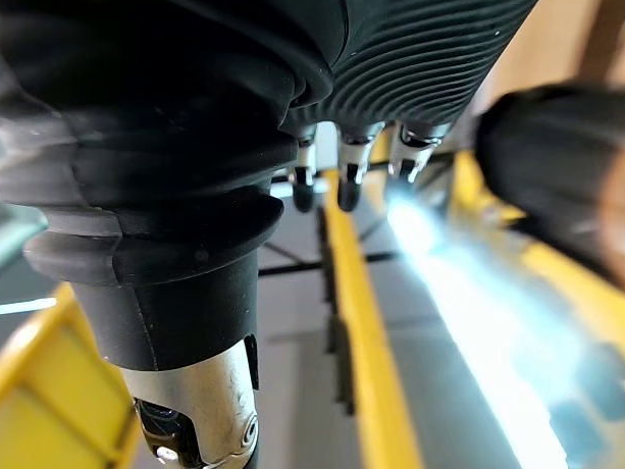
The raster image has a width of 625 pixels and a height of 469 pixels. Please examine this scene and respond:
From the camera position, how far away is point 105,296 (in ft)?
0.200

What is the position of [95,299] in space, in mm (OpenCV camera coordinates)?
(-45, 13, 62)

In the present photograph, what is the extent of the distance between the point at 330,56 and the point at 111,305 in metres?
0.068

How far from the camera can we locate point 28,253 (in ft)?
0.191

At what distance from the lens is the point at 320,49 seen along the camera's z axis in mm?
59

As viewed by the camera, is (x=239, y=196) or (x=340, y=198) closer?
(x=239, y=196)

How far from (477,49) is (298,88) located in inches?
1.81

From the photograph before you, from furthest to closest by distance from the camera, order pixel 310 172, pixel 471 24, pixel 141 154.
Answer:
pixel 310 172
pixel 471 24
pixel 141 154

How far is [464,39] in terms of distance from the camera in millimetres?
73

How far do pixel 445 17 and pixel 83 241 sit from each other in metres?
0.085

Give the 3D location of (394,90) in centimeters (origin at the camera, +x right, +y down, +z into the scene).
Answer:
(2.3, -4.0, 8.8)

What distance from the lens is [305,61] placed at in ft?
0.191

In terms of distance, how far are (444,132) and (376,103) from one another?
0.061 meters

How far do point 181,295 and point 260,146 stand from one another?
3.5 centimetres

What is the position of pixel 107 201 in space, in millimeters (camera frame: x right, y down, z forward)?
(-34, -6, 51)

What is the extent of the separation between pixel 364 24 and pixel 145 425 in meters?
0.108

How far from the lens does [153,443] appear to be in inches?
3.16

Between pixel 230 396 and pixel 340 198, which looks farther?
pixel 340 198

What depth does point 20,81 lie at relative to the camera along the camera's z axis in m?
0.040

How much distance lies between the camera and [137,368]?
0.070m

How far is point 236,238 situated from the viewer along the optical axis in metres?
0.062

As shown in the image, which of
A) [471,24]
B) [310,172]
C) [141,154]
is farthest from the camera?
[310,172]
